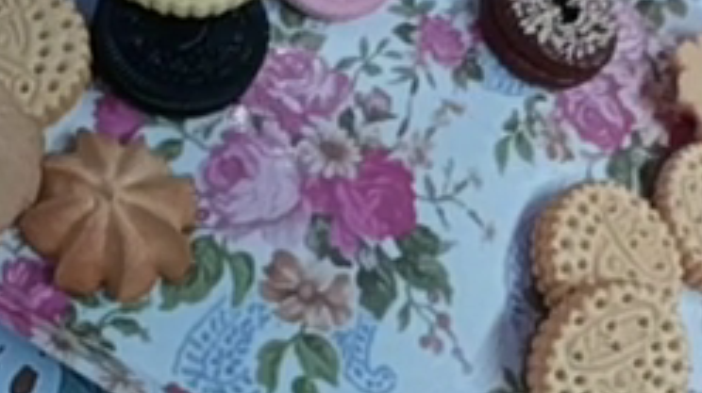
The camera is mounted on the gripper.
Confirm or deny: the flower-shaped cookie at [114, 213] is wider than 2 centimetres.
Yes.

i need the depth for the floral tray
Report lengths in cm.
24.1 centimetres.

